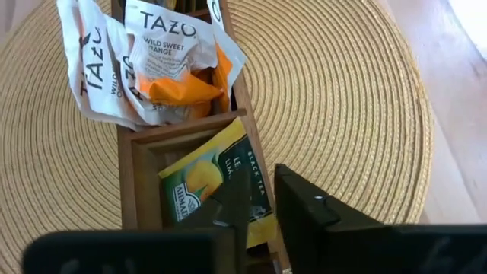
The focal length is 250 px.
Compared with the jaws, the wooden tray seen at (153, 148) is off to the left.
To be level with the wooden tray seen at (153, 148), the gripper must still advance 38 mm.
